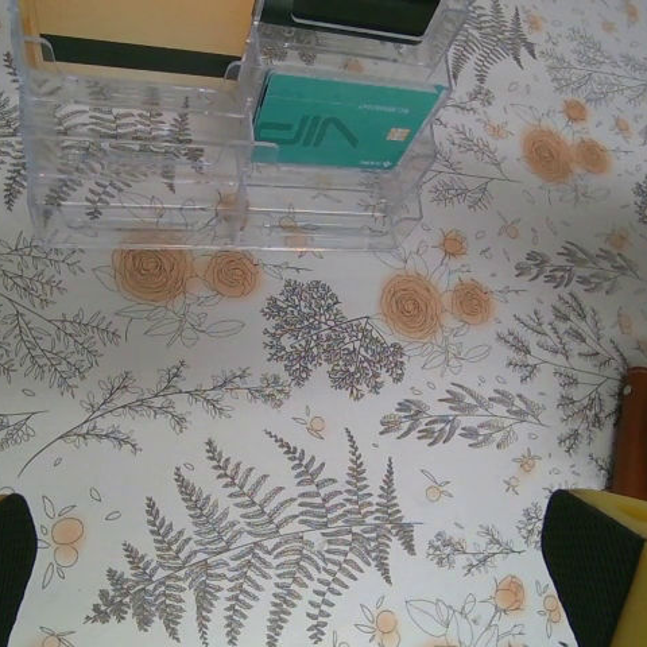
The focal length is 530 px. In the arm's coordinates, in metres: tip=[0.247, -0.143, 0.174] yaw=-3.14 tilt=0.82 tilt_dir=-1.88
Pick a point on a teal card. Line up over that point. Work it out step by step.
Teal card: at (347, 121)
Going straight down, the gripper lands at: (177, 504)
Offset right in the picture ≈ 0.066 m
Offset up in the picture ≈ 0.178 m
Picture right, in the arm's axes = (cos(yaw), sin(yaw)) = (cos(-3.14), sin(-3.14)) = (-1.000, -0.002)
Picture up, in the arm's axes = (-sin(yaw), cos(yaw)) = (0.002, -1.000)
Move = offset right × picture right + offset up × picture up = 0.066 × (-1.000, -0.002) + 0.178 × (0.002, -1.000) = (-0.066, -0.178) m
New position = tip + move = (0.247, -0.143) + (-0.066, -0.178) = (0.181, -0.321) m
Distance to move = √((-0.066)² + (-0.178)²) = 0.190 m
Already lined up (within 0.02 m)? 0.190 ≥ 0.02, so no
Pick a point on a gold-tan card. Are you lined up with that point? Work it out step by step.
Gold-tan card: at (131, 20)
Going straight down, the gripper lands at: (177, 504)
Offset right in the picture ≈ -0.038 m
Offset up in the picture ≈ 0.190 m
Picture right, in the arm's axes = (cos(yaw), sin(yaw)) = (cos(-3.14), sin(-3.14)) = (-1.000, -0.002)
Picture up, in the arm's axes = (-sin(yaw), cos(yaw)) = (0.002, -1.000)
Move = offset right × picture right + offset up × picture up = -0.038 × (-1.000, -0.002) + 0.190 × (0.002, -1.000) = (0.038, -0.190) m
New position = tip + move = (0.247, -0.143) + (0.038, -0.190) = (0.285, -0.333) m
Distance to move = √(0.038² + (-0.190)²) = 0.194 m
Lined up (within 0.02 m)? 0.194 ≥ 0.02, so no
